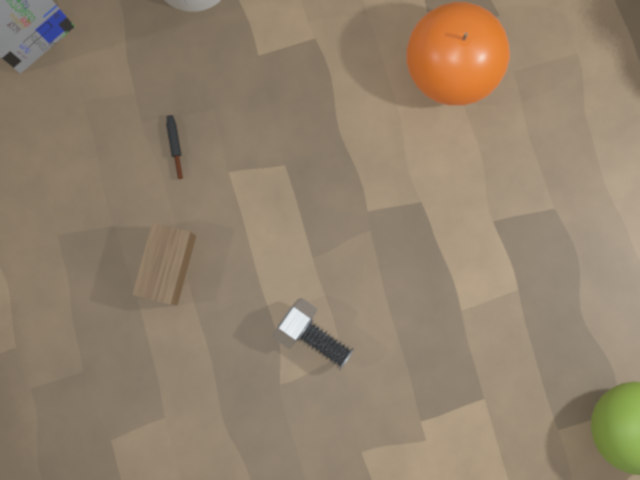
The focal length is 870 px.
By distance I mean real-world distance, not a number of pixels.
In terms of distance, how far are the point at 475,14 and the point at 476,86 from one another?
49 mm

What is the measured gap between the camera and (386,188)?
0.658 m

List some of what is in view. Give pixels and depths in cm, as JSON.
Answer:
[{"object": "block", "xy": [164, 264], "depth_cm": 62.9}]

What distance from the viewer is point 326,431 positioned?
640mm

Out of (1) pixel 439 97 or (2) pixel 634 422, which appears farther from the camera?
(1) pixel 439 97

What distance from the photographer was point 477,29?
60.1 centimetres

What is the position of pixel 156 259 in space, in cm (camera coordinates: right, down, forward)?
(-11.8, 1.4, 62.9)

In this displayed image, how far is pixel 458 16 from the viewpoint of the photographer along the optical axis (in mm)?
604

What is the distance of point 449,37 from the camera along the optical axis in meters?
0.601

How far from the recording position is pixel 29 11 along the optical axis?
2.012ft

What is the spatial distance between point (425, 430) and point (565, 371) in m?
0.111

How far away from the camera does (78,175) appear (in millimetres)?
665

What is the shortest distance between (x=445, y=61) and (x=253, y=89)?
15.3cm

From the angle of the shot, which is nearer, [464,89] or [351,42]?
[464,89]

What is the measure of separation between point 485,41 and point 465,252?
0.154 metres

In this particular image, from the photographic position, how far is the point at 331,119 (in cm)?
66.5

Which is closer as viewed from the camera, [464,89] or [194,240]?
[464,89]

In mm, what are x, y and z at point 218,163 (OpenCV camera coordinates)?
(-77, -58, 663)
